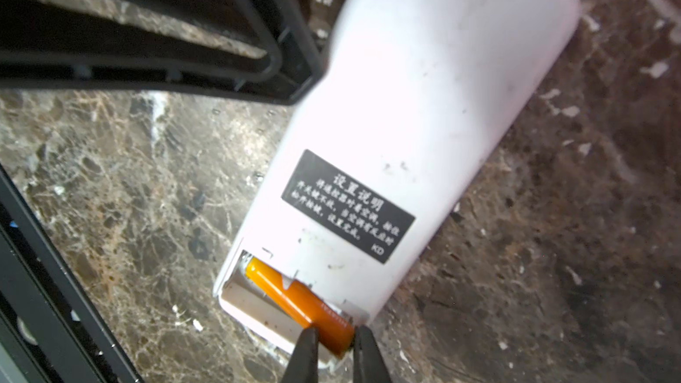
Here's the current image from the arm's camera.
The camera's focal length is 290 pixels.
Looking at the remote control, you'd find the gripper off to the left in this shot.
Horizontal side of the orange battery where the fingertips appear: right
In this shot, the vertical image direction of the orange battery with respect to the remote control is down.
